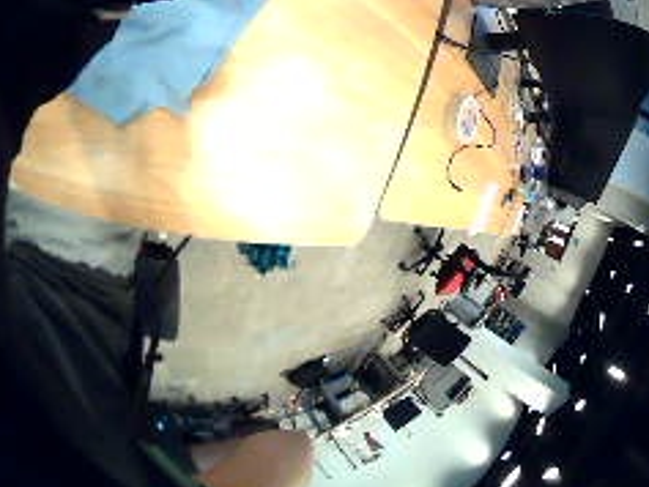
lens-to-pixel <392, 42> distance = 188 mm.
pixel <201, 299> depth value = 1181 mm.
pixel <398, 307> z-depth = 2408 mm.
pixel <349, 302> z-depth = 1849 mm.
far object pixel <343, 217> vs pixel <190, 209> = Pixel <343, 217>.
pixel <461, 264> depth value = 1518 mm.
